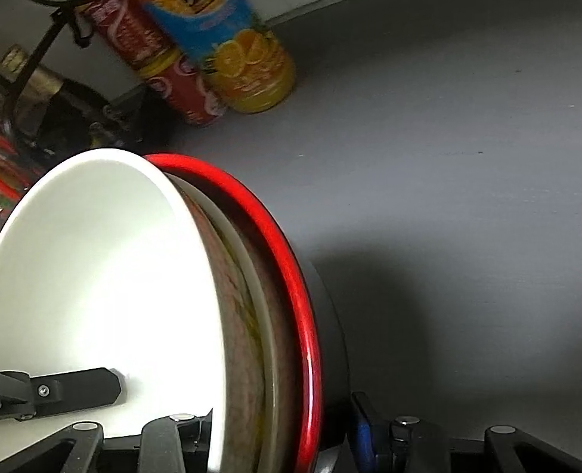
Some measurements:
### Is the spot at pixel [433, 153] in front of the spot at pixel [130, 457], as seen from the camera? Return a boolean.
False

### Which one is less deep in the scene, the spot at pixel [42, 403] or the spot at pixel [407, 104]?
I'd say the spot at pixel [42, 403].

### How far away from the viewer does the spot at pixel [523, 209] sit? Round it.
Maybe 26 cm.

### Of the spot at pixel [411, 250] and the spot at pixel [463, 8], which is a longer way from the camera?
The more distant is the spot at pixel [463, 8].

